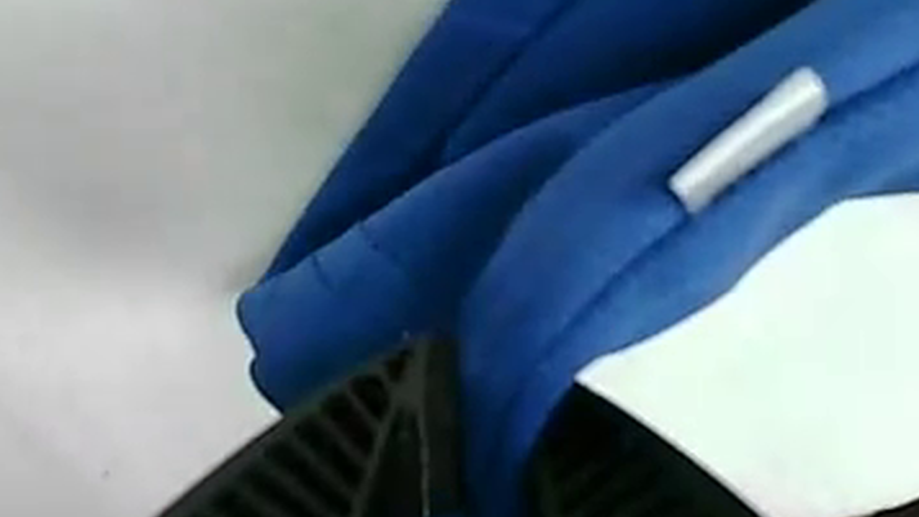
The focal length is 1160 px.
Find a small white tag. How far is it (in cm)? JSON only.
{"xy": [750, 140], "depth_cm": 11.8}
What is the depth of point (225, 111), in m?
0.160
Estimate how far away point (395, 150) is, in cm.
16.3
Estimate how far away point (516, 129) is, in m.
0.148
